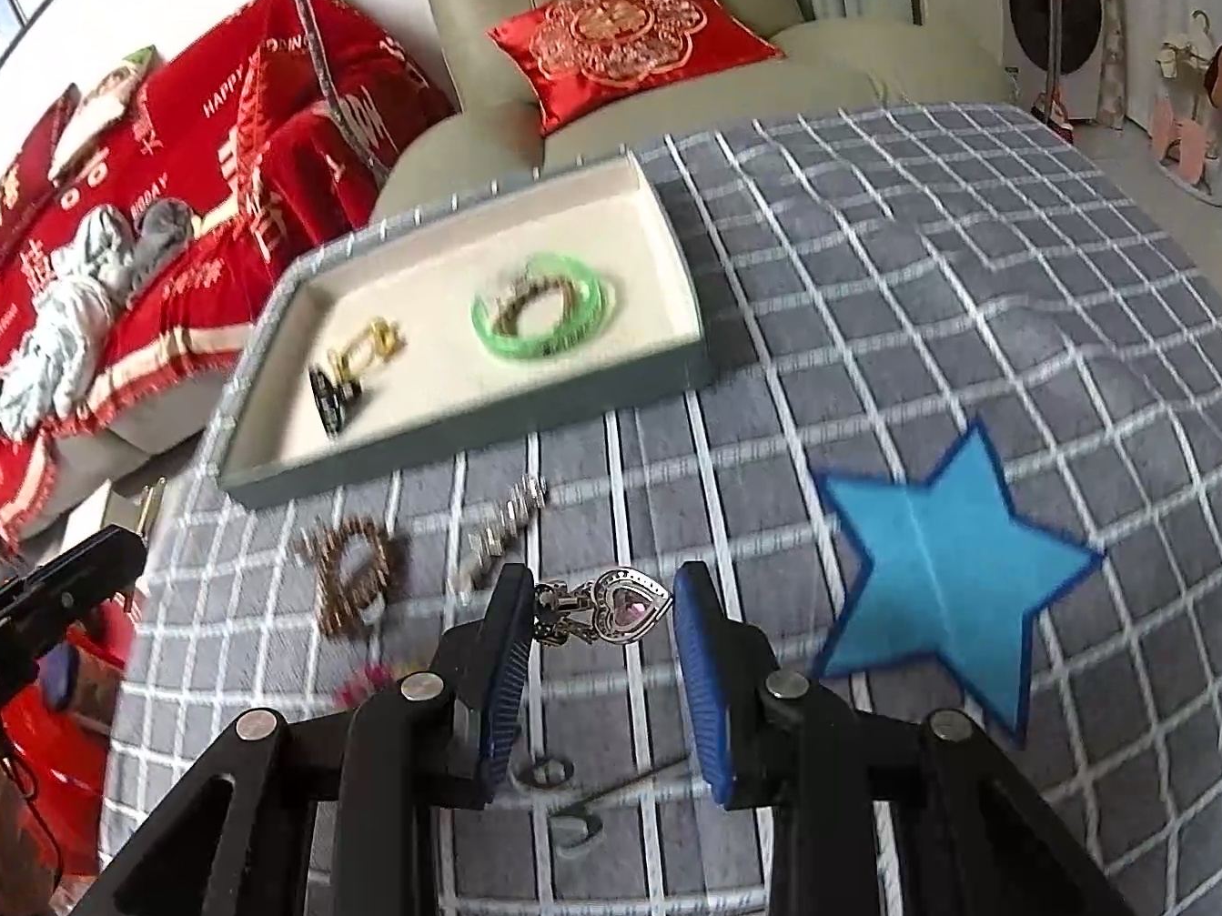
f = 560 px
Question: How wide do my fingers need to spread to hold the silver heart pendant at (632, 601)?
Answer: 1.8 centimetres

Question: between the blue star at (956, 577) and the cream tray at (435, 364) which is further from camera
a) the cream tray
b) the blue star
Answer: a)

Question: For my depth test, please say which of the silver heart pendant at (632, 601) and the grey checked cloth at (905, 273) is the farther object.
a) the grey checked cloth
b) the silver heart pendant
Answer: a)

